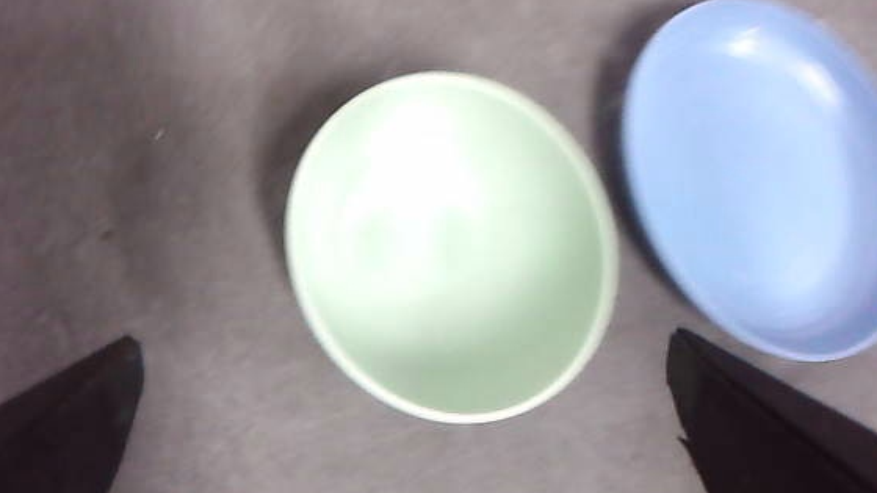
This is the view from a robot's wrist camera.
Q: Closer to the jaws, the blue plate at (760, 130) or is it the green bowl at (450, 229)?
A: green bowl
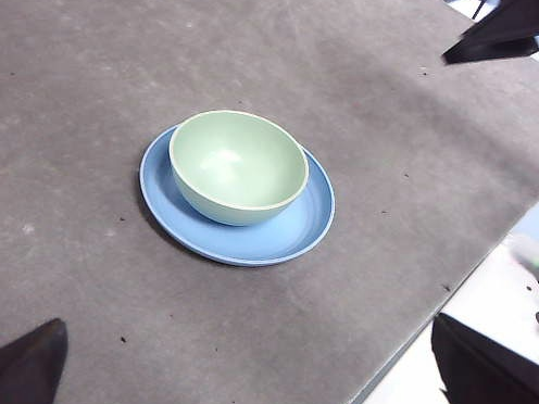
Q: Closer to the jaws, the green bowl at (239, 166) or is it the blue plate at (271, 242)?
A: blue plate
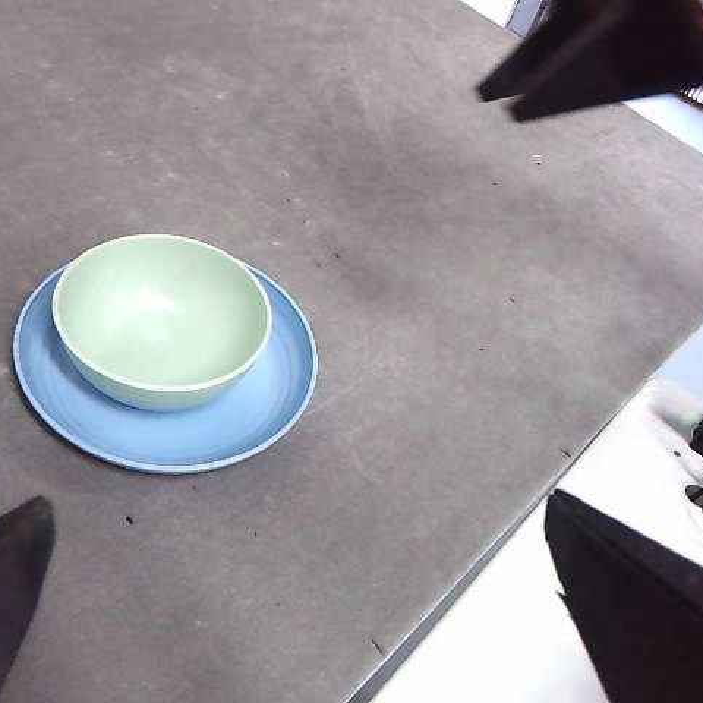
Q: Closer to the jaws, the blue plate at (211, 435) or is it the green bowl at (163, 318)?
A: blue plate
